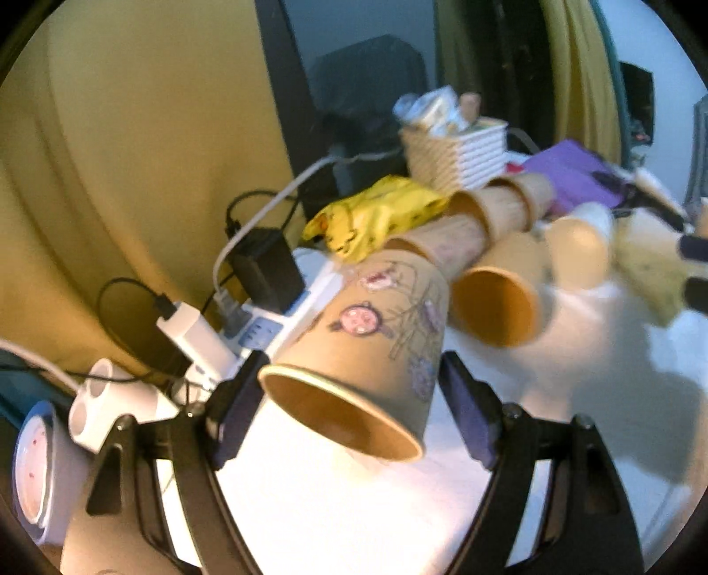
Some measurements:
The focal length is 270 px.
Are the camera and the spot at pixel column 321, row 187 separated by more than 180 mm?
yes
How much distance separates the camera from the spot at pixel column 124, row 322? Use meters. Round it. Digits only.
0.16
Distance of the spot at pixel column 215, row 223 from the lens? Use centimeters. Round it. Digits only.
20
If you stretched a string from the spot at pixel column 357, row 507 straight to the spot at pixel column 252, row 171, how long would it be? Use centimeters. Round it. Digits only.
27
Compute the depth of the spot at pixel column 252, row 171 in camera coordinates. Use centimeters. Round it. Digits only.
21
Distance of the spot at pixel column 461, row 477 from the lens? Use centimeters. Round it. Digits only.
12
